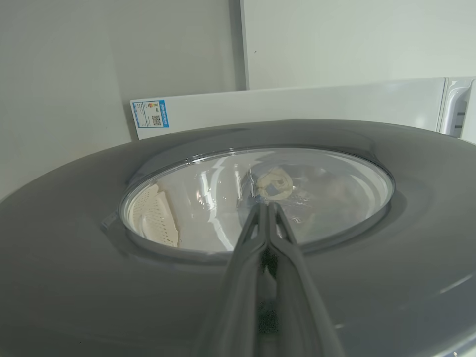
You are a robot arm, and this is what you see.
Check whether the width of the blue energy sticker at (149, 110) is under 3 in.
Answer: Yes
